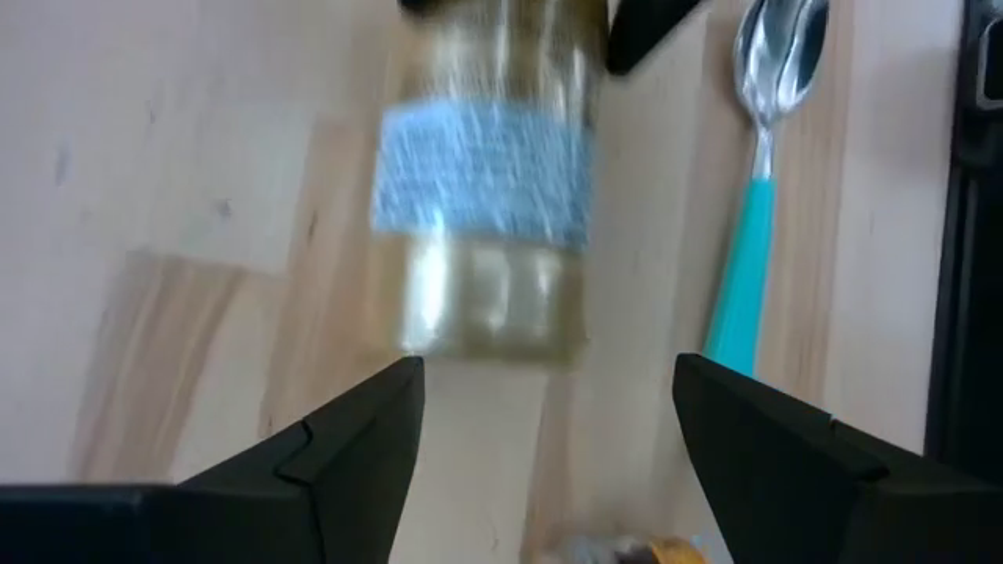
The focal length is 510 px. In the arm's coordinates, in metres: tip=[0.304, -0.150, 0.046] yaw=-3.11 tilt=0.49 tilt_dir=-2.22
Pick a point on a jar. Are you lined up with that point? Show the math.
Jar: at (486, 187)
Going straight down, the gripper lands at: (480, 349)
Error right in the picture ~ -0.015 m
Error up in the picture ~ 0.040 m
Picture right, in the arm's axes = (cos(yaw), sin(yaw)) = (cos(-3.11), sin(-3.11)) = (-1.000, -0.032)
Picture up, in the arm's axes = (-sin(yaw), cos(yaw)) = (0.032, -1.000)
Move = error right * picture right + error up * picture up = -0.015 * (-1.000, -0.032) + 0.040 * (0.032, -1.000) = (0.016, -0.040) m
New position = tip + move = (0.304, -0.150) + (0.016, -0.040) = (0.320, -0.190) m
Distance to move = sqrt(0.016**2 + (-0.040)**2) = 0.043 m
Lined up (within 0.02 m)? 0.043 >= 0.02, so no
